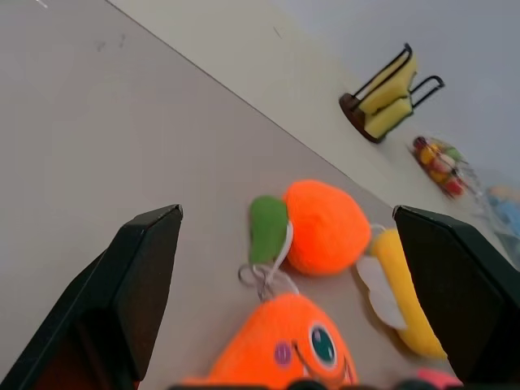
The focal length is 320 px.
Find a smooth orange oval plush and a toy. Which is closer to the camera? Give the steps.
Smooth orange oval plush: at (331, 225), depth ≈ 21.4 cm
Toy: at (385, 272), depth ≈ 25.6 cm
Compare the depths: 21.4 < 25.6
Closer: smooth orange oval plush
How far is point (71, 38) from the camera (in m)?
0.218
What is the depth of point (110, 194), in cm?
16.7
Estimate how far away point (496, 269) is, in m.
0.064
